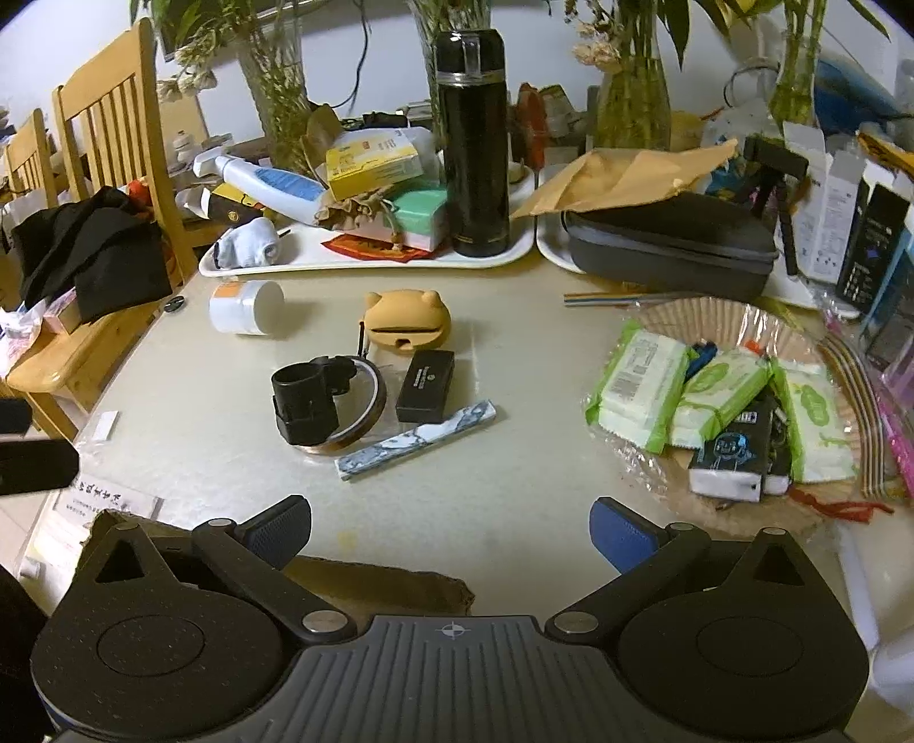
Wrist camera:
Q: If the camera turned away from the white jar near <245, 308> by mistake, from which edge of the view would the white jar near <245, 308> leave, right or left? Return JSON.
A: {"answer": "left"}
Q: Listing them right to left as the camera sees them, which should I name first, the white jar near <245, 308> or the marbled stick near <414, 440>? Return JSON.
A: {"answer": "the marbled stick"}
